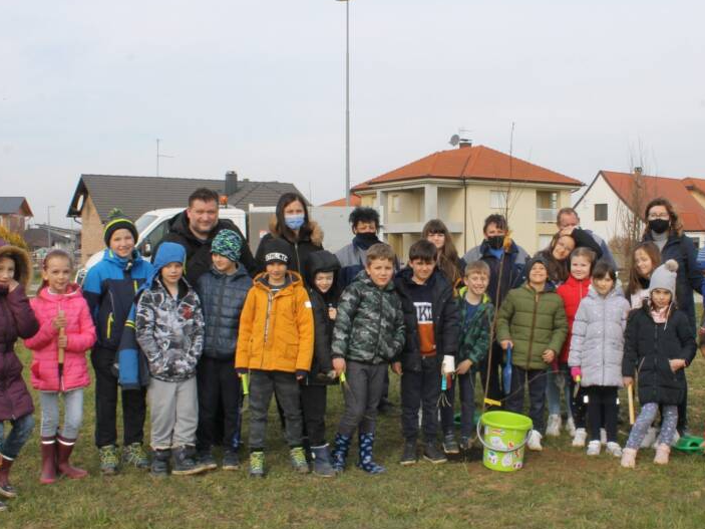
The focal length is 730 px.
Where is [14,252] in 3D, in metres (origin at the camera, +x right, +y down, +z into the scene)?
(-2.13, -0.08, 4.77)

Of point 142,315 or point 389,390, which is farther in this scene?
point 389,390

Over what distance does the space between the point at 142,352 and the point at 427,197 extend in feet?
101

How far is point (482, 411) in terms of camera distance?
7095 millimetres

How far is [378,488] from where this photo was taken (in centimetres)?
493

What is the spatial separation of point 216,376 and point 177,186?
3690 cm

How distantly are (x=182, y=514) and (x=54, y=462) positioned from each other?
1.23 meters

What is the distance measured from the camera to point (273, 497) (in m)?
4.78

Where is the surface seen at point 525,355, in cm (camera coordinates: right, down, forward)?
(142, 74, 583)

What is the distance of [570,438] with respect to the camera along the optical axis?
6181 millimetres

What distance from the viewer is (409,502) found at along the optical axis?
4637mm

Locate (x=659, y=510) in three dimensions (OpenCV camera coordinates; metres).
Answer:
(1.91, 1.53, 4.39)

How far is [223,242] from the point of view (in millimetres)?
5309

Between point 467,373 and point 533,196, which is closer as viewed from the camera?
point 467,373

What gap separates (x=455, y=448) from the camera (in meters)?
5.70

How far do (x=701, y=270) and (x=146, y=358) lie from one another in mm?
4508

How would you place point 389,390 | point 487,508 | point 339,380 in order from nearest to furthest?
point 487,508 → point 339,380 → point 389,390

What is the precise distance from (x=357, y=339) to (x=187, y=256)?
4.74 feet

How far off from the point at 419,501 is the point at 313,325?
1.43 m

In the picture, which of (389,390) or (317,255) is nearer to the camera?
(317,255)

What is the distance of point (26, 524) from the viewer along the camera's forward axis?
4.41 m

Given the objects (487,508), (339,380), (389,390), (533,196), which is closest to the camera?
(487,508)

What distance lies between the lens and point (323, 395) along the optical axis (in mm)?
5388
